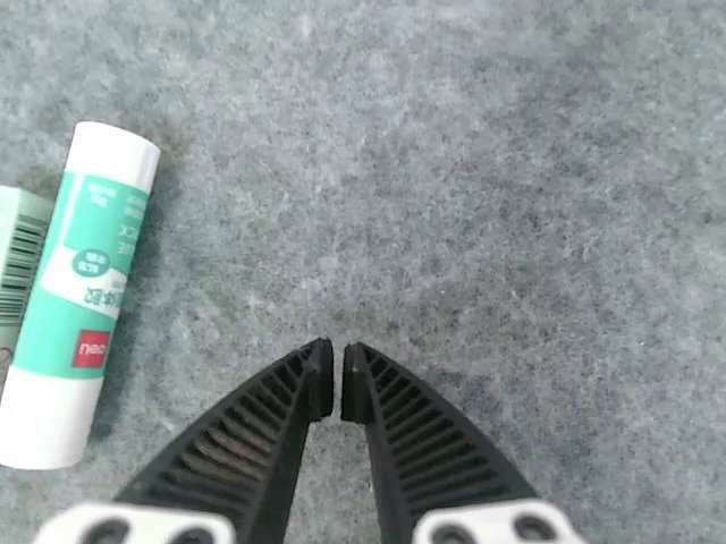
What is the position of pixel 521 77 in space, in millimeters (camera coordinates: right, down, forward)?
(44, -58, 153)

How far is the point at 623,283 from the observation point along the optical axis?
0.467 feet

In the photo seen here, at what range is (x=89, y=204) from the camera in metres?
0.125

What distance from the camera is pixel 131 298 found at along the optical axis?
139mm

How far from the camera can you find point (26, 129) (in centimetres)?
14.6

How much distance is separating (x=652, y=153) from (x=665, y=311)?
0.151 feet

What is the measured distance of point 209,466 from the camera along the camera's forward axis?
8.7 centimetres

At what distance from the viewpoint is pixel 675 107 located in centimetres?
15.2

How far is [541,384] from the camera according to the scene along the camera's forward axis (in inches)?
5.41

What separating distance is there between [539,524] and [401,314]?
0.072 meters

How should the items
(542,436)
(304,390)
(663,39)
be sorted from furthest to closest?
(663,39), (542,436), (304,390)

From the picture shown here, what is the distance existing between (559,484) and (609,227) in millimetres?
71

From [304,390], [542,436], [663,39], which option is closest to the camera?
[304,390]

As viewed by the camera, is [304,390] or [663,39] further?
[663,39]

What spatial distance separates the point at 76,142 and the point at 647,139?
15.5cm

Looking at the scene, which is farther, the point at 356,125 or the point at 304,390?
the point at 356,125

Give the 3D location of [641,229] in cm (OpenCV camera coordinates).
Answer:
(7.6, -1.2, 14.5)

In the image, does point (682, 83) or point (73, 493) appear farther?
point (682, 83)

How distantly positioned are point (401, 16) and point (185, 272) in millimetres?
99

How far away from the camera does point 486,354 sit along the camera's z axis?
0.138 meters

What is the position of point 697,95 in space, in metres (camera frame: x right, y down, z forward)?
(0.096, -0.053, 0.153)

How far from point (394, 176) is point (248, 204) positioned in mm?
42

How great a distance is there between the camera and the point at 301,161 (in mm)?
147
